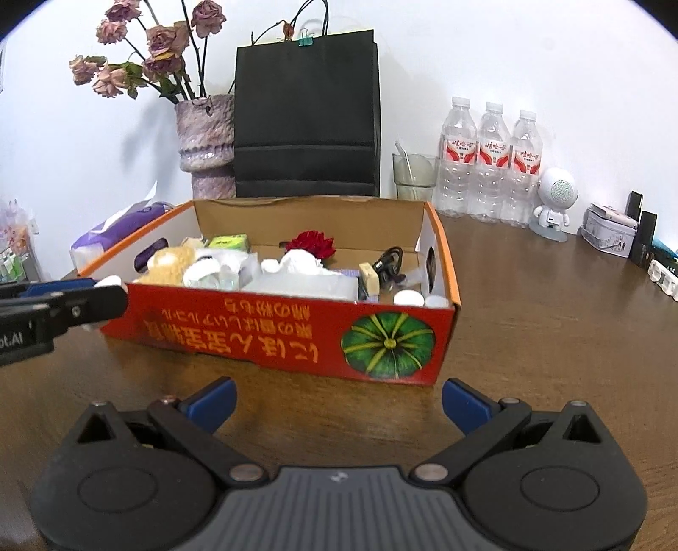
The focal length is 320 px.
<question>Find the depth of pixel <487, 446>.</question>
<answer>6.3 centimetres.</answer>
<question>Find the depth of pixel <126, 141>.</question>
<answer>64.3 centimetres.</answer>
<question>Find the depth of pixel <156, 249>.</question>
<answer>33.7 centimetres.</answer>
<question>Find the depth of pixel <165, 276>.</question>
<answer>25.3 centimetres.</answer>
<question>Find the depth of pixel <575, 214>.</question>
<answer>50.9 centimetres.</answer>
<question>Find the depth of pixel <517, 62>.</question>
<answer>37.9 centimetres.</answer>
